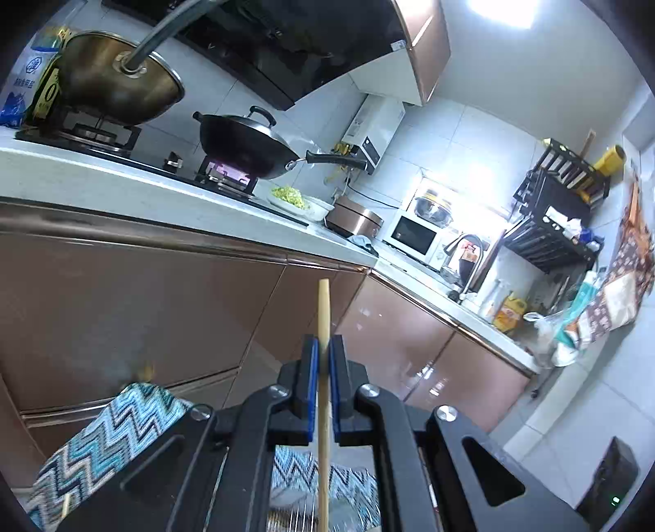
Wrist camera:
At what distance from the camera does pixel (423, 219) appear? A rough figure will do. about 147 cm
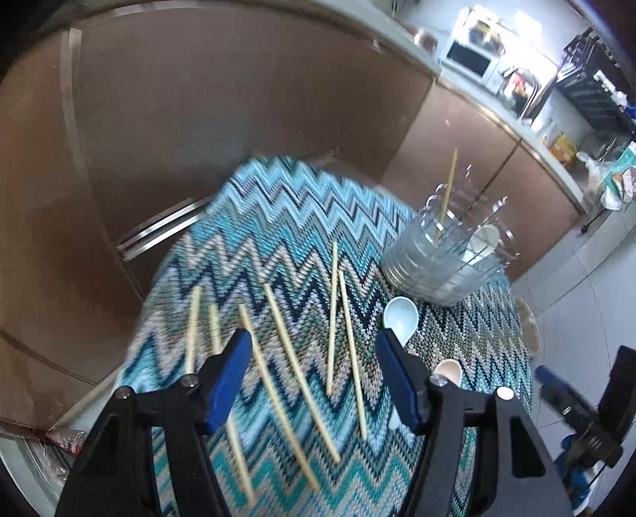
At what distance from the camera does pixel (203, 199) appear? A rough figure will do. about 36 cm
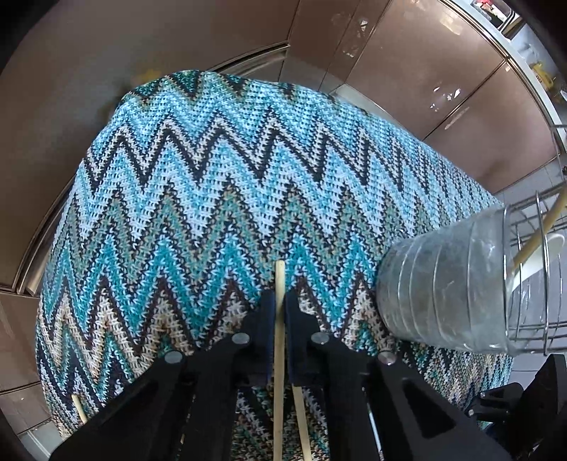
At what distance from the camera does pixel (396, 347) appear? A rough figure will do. about 12 cm
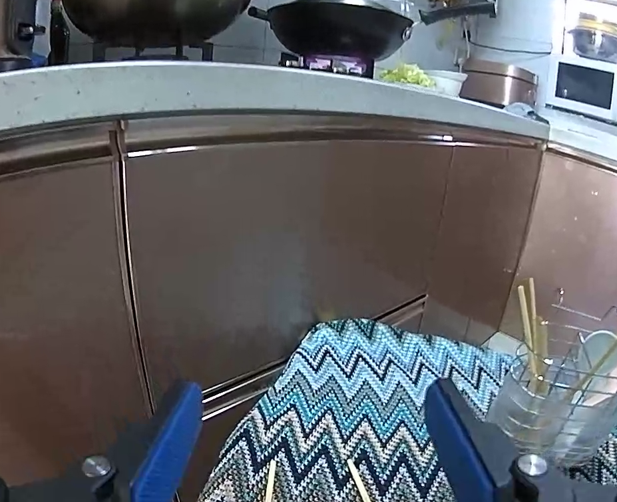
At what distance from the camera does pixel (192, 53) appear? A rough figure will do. about 63 cm
